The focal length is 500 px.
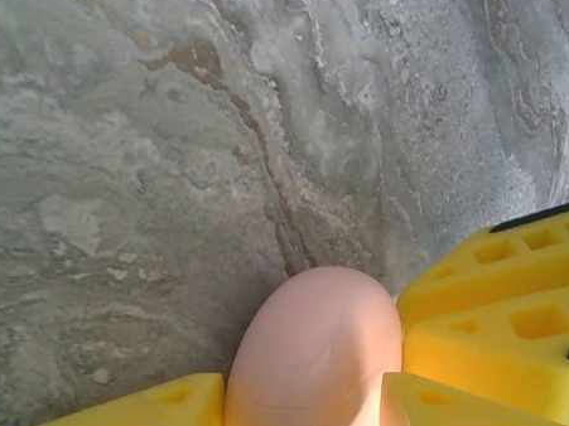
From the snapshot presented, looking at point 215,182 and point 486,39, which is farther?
point 486,39

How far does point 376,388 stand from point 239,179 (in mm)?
49

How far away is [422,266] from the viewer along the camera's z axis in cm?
15.8

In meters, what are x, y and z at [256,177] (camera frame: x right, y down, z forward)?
(-0.006, -0.007, 0.102)

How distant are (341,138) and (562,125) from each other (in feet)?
0.561

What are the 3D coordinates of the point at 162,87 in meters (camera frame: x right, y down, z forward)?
(-0.021, -0.021, 0.083)

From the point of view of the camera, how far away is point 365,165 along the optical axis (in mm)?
128

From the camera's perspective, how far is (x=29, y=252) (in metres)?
0.072

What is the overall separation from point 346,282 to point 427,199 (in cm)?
6.7

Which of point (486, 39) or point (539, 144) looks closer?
point (486, 39)

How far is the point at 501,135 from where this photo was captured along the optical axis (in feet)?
0.614

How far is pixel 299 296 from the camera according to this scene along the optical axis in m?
0.094

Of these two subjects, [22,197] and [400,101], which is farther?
[400,101]

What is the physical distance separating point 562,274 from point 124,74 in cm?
9.4

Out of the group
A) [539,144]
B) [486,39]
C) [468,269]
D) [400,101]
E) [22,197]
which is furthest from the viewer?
[539,144]

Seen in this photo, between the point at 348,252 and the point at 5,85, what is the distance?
87 millimetres

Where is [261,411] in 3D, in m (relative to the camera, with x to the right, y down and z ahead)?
(-0.004, 0.034, 0.086)

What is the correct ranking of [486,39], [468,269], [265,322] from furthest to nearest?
[486,39], [468,269], [265,322]

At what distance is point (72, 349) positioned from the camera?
0.259 ft

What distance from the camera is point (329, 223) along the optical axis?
4.77 inches

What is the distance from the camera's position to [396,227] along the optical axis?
0.143 meters

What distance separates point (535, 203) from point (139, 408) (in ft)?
0.688

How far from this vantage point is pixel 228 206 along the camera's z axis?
9.8cm
